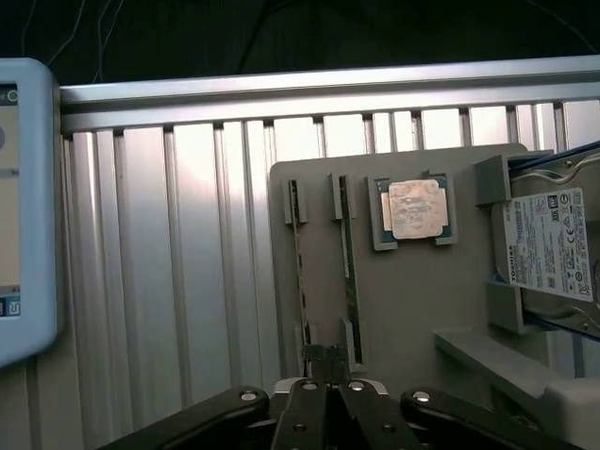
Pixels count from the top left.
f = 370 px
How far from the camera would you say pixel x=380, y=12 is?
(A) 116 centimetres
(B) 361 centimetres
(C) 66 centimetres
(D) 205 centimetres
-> (A) 116 centimetres
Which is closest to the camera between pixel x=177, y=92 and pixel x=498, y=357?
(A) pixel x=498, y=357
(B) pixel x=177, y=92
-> (A) pixel x=498, y=357
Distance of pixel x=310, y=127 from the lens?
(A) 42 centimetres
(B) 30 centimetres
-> (B) 30 centimetres
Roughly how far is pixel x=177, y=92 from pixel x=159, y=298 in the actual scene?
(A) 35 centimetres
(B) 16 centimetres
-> (B) 16 centimetres
